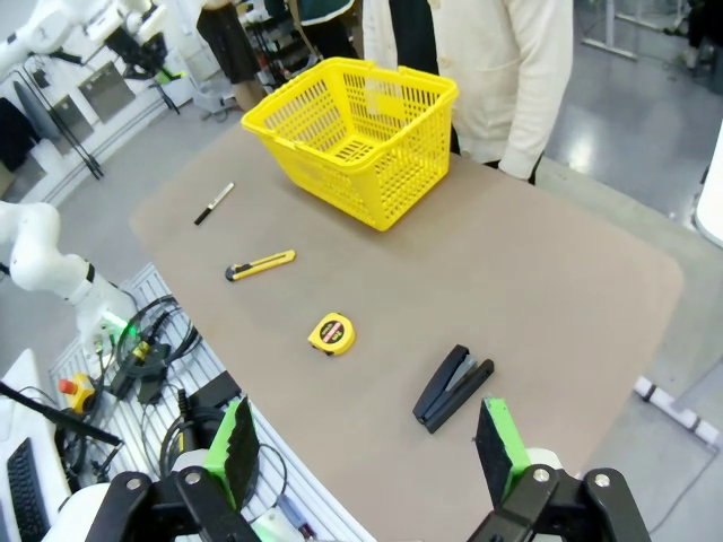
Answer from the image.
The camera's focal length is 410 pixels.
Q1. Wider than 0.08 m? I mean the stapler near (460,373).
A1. no

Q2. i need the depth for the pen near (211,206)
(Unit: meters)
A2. 0.913 m

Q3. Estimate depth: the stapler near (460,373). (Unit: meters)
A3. 0.512 m

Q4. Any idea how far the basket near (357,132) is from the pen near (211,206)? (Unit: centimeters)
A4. 38.0 cm

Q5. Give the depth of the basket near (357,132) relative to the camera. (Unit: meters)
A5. 0.889 m

